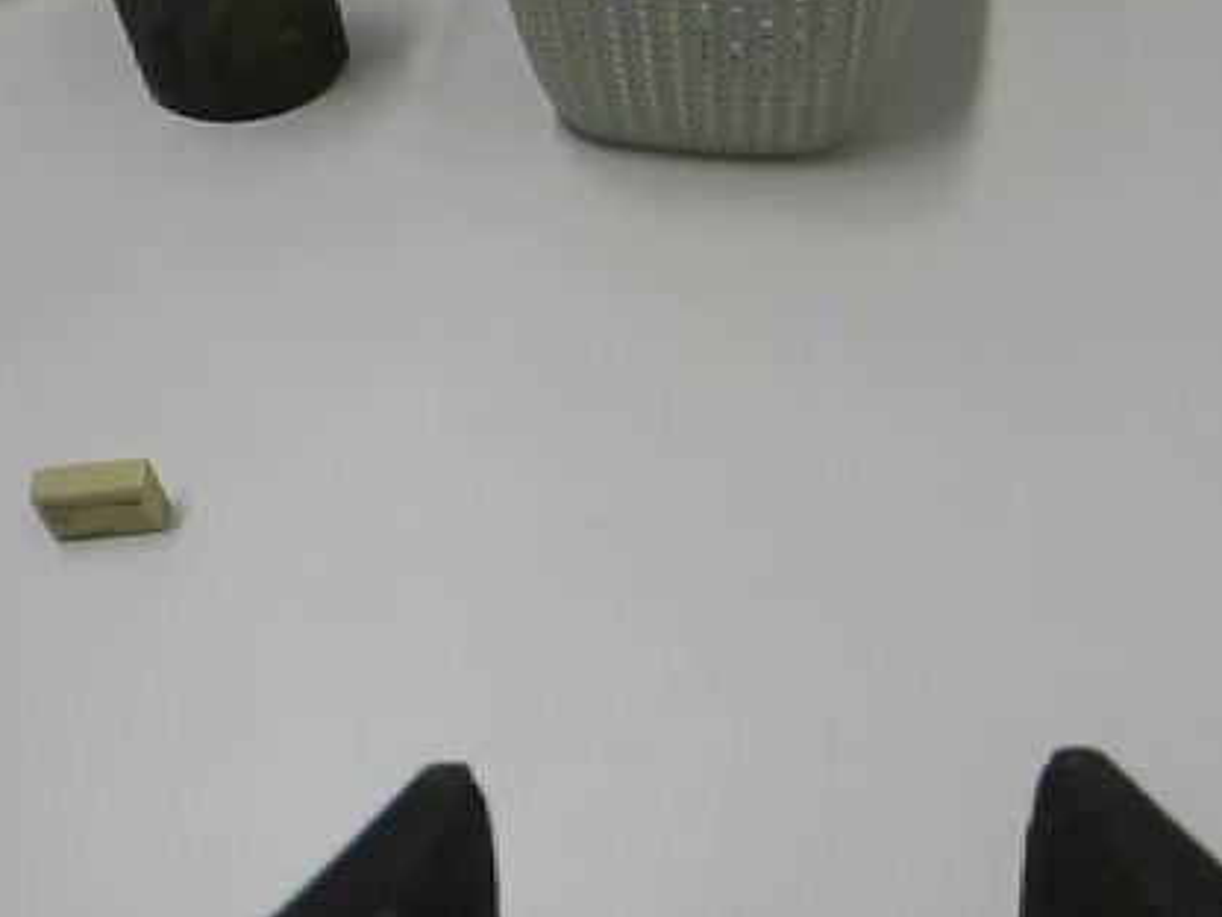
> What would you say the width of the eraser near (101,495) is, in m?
about 0.023 metres
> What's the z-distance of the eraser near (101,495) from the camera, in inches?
about 16.1 inches
